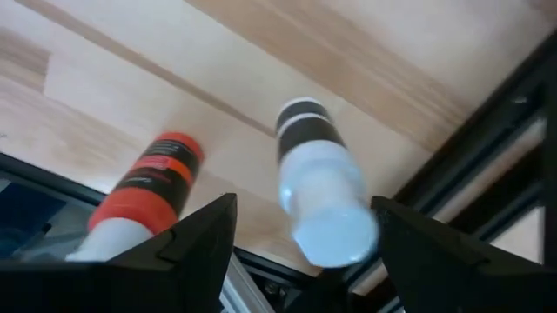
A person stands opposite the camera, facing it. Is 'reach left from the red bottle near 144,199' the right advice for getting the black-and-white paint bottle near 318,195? yes
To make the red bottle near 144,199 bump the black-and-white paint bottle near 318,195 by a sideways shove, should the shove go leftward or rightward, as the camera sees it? rightward
